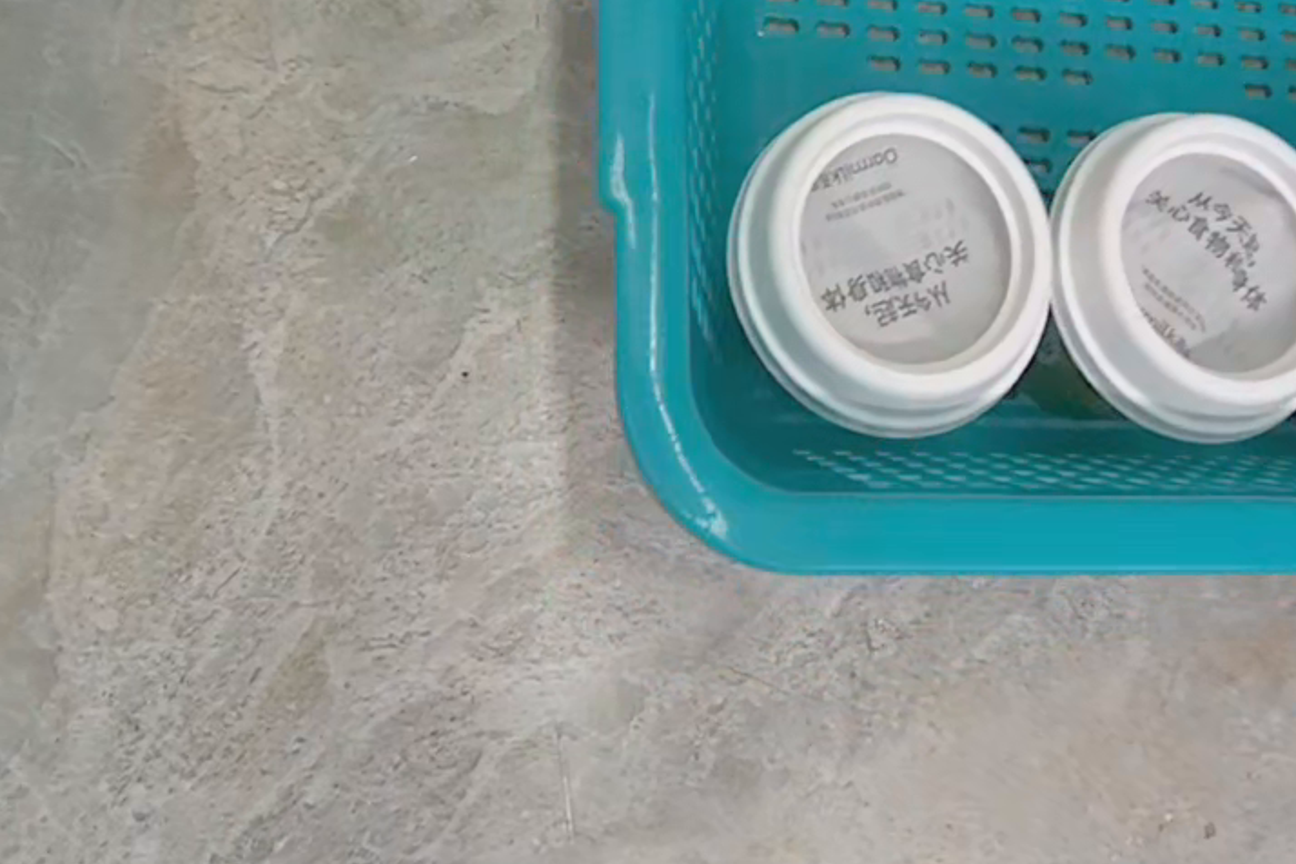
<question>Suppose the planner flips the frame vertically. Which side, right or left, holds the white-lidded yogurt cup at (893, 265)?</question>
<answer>Right.</answer>
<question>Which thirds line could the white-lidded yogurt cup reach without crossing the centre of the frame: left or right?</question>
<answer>Right.</answer>
